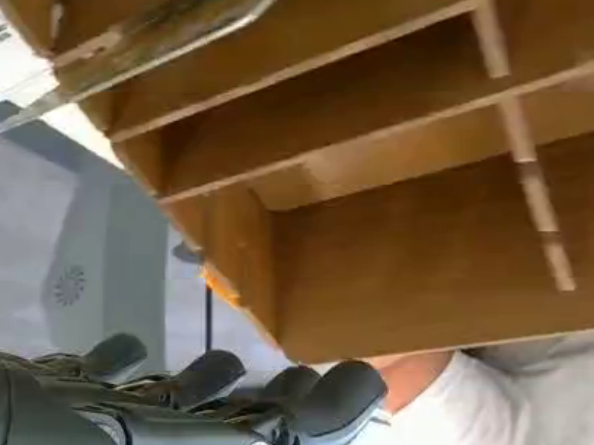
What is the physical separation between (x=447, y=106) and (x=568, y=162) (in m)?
0.077

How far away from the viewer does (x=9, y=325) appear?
351.8 cm

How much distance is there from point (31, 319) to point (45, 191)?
1.689 meters

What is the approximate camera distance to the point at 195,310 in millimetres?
3218

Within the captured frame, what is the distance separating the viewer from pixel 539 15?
0.495ft

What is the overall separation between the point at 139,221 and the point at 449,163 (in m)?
1.240

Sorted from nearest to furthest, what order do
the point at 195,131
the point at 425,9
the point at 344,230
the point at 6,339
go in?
1. the point at 425,9
2. the point at 195,131
3. the point at 344,230
4. the point at 6,339

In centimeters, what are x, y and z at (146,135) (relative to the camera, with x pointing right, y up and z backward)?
(-4.6, 2.6, -18.6)

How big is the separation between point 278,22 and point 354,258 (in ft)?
0.331

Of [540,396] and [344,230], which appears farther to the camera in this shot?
[540,396]

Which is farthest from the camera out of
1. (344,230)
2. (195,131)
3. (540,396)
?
(540,396)

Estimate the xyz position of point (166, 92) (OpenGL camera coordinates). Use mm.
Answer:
(-35, 35, -165)

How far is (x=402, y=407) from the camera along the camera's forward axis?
0.683 m

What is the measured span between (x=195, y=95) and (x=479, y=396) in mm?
610

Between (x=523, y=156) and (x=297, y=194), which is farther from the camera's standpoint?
(x=297, y=194)

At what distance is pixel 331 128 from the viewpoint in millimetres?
167

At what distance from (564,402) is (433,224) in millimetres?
567

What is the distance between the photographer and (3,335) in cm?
375.6

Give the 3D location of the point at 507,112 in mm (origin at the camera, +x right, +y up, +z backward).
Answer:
(48, 25, -155)

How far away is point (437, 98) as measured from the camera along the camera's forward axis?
15.6 centimetres

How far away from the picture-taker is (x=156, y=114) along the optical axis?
16.4cm

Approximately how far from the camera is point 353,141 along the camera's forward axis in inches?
6.42

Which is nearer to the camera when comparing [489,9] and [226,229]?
[489,9]
